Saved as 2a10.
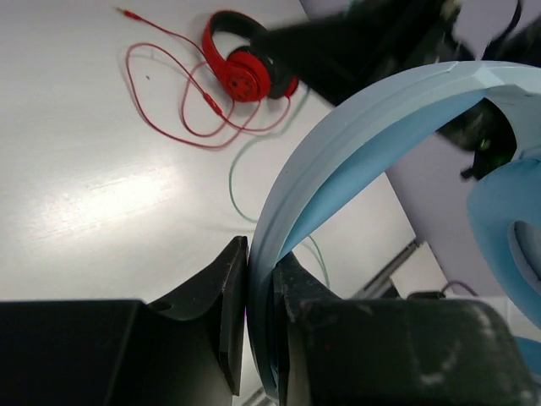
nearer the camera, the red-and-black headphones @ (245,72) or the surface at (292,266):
the surface at (292,266)
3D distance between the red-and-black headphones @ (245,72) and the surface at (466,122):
14.1 inches
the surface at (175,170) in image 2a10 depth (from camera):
18.8 inches
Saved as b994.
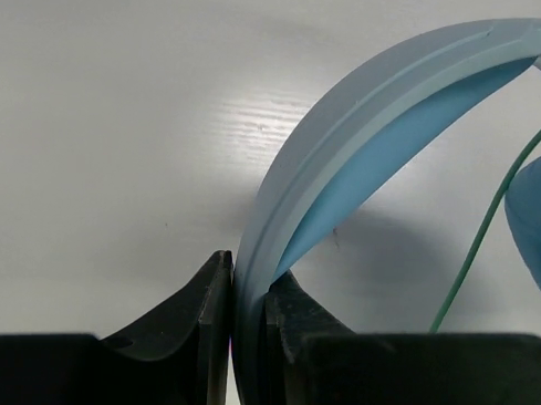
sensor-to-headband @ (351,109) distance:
4.1 inches
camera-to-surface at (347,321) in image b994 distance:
10.0 inches
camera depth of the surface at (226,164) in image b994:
9.8 inches
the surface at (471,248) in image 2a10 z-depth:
28.9 inches
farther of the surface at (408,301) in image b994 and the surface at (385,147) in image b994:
the surface at (408,301) in image b994
